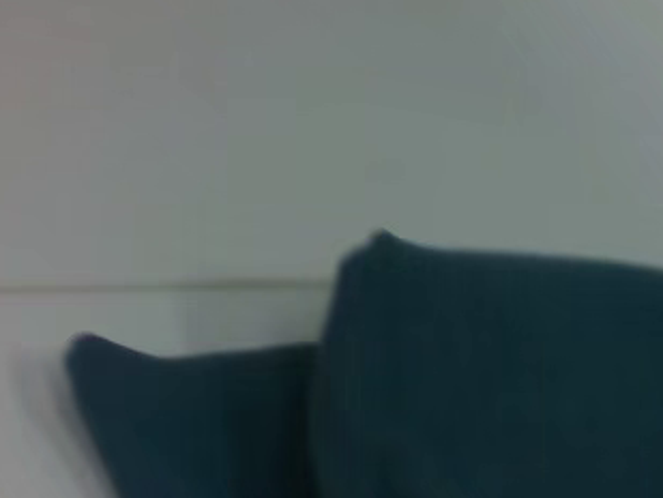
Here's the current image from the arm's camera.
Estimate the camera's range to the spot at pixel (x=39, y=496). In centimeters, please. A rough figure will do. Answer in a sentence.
The spot at pixel (x=39, y=496) sits about 28 centimetres away.
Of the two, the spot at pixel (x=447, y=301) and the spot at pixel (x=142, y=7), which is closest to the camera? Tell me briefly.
The spot at pixel (x=447, y=301), by the look of it.
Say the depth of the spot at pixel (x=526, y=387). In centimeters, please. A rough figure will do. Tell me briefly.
Approximately 34 centimetres.
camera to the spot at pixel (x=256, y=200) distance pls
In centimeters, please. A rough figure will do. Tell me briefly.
Depth: 39 centimetres.
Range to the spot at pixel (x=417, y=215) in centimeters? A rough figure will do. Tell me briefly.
Somewhere near 41 centimetres.
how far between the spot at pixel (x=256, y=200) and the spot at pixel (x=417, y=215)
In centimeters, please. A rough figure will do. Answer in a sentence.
It comes to 5 centimetres.
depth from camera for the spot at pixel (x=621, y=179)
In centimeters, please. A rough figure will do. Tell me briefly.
Depth: 46 centimetres.
